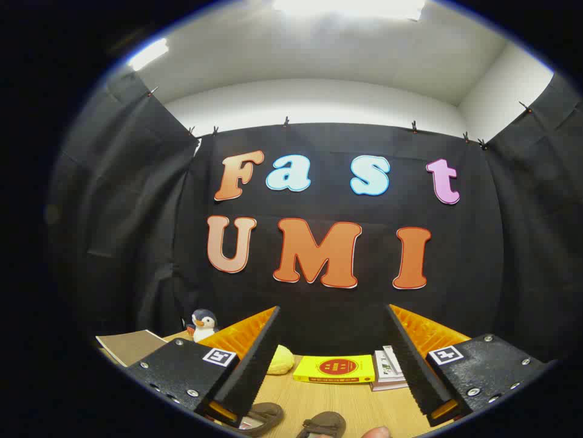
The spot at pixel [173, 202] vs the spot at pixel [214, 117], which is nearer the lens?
spot at pixel [173, 202]
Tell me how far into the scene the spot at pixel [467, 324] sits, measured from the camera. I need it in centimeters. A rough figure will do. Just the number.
52
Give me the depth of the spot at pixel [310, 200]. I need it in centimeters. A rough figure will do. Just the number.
92
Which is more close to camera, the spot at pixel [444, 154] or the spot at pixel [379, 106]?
spot at pixel [444, 154]
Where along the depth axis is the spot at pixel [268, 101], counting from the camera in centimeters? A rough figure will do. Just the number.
181
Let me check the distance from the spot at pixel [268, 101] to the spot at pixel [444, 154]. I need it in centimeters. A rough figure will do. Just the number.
182
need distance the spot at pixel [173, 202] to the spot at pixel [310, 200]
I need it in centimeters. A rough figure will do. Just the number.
87
